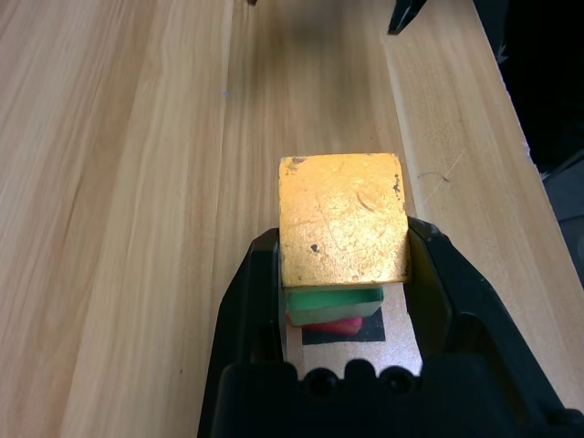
Input: Can I get the width of the yellow block? Use centimetres. Return JSON.
Output: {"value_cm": 4.2}
Input: So how far away from us is the yellow block in this picture? Use centimetres. Return JSON.
Output: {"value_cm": 12.1}
